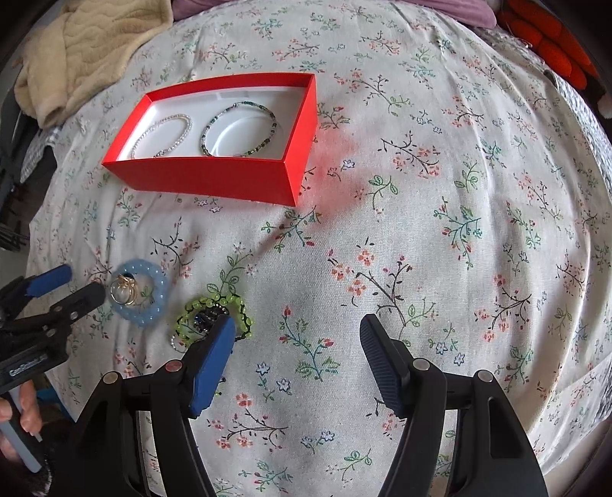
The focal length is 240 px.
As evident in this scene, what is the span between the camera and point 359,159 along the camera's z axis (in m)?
0.17

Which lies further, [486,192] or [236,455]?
[486,192]

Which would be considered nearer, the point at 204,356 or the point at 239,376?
the point at 204,356

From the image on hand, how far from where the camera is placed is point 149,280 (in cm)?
17.5

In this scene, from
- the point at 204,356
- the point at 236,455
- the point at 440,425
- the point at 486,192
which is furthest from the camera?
the point at 486,192

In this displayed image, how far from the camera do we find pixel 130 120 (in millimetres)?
160

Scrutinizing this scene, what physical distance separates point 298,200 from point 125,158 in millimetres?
174

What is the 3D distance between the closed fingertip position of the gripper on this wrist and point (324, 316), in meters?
0.03

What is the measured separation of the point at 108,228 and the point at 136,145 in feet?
0.31

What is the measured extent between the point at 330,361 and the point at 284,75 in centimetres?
21.5

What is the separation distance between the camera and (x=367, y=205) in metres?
0.16

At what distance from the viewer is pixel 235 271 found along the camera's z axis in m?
0.17

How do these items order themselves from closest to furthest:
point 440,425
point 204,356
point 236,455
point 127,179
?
point 440,425 < point 204,356 < point 236,455 < point 127,179

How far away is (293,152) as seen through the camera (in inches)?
5.38

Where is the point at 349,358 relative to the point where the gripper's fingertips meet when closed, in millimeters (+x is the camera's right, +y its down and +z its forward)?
(32, 30, 14)

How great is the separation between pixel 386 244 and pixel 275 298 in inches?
3.32

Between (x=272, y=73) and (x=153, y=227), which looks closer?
(x=272, y=73)

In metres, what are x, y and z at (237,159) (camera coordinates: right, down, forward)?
(-0.036, -0.058, 0.126)

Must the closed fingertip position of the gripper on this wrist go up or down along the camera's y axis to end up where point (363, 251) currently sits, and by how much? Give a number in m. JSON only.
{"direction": "up", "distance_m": 0.041}

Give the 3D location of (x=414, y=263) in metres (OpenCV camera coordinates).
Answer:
(0.080, 0.003, 0.150)

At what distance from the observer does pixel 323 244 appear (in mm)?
158

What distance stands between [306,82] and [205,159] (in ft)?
0.33

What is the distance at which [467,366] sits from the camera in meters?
0.12

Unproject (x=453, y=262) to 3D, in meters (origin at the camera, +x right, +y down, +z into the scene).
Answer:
(0.112, 0.003, 0.146)

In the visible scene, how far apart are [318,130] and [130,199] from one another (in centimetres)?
20.3

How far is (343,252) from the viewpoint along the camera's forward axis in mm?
155

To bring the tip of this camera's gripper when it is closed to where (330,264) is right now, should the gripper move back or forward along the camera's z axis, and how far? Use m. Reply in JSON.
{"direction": "forward", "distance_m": 0.026}
